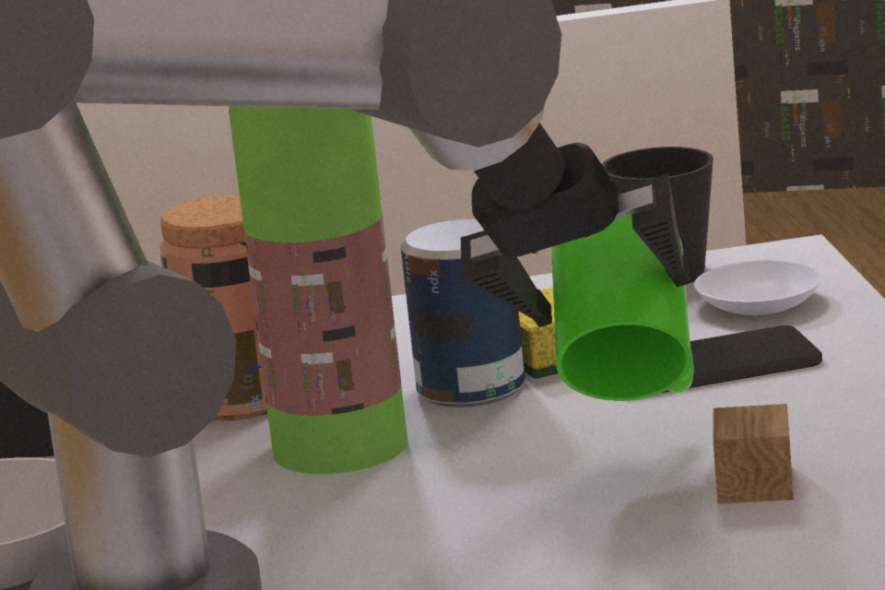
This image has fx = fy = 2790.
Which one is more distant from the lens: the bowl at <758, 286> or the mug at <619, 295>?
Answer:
The bowl
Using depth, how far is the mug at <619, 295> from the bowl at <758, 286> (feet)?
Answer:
1.2 feet
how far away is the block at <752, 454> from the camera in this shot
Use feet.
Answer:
5.4 feet
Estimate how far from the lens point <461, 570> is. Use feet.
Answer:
5.3 feet
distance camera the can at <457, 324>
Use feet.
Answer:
6.0 feet
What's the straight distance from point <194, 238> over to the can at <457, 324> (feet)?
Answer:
0.6 feet
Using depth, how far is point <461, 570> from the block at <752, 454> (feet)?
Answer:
0.6 feet
